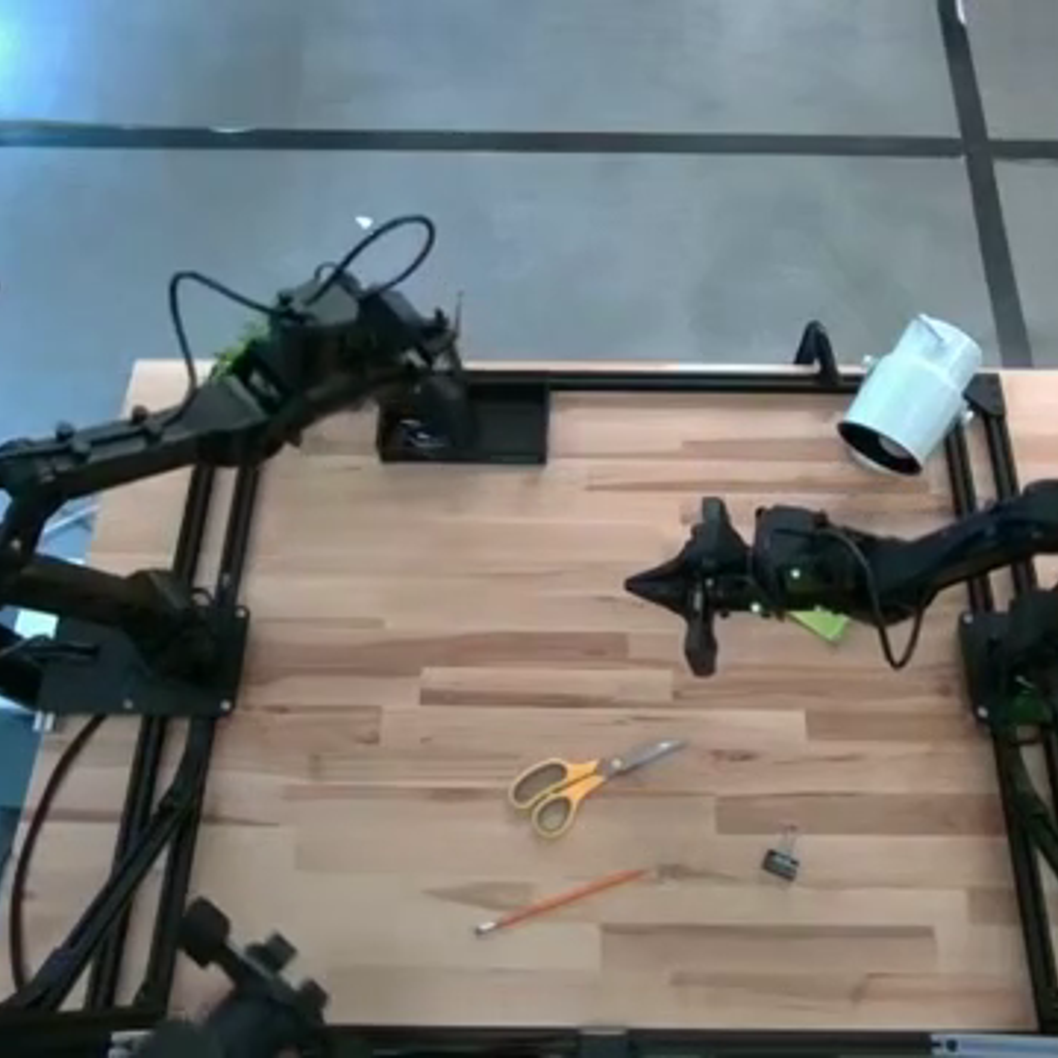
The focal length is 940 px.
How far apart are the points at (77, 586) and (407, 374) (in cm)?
35.2
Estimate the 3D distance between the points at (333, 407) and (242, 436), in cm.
10.0
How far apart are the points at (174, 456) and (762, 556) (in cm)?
53.3
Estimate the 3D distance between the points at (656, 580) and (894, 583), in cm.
23.8
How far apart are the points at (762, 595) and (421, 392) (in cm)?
38.1
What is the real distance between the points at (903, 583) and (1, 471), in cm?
72.6
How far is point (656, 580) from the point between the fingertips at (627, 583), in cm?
3.1
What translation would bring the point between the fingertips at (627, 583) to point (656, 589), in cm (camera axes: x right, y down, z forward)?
2.8, 0.4, -2.9
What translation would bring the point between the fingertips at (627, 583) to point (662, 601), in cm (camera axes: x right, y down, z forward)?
3.5, 1.7, -1.4
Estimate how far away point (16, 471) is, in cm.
68.1
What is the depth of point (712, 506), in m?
0.950
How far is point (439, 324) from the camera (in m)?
0.979
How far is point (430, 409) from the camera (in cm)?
91.1
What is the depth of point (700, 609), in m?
0.902
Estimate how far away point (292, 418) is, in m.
0.825
